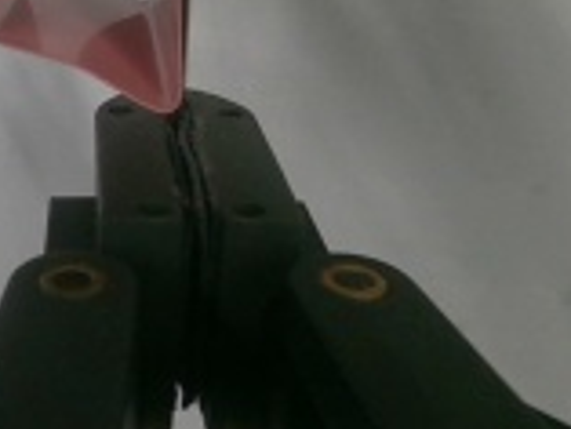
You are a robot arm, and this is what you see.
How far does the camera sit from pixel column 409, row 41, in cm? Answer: Pixel column 409, row 41 sits about 13.7 cm away.
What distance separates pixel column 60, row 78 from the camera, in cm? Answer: It's 12.6 cm away.
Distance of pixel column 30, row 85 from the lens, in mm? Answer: 125 mm, roughly.
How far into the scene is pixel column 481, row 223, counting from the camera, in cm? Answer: Somewhere near 14.4 cm.
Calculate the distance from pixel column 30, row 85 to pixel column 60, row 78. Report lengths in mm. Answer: Around 5 mm.
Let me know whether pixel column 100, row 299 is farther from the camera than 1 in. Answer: Yes.
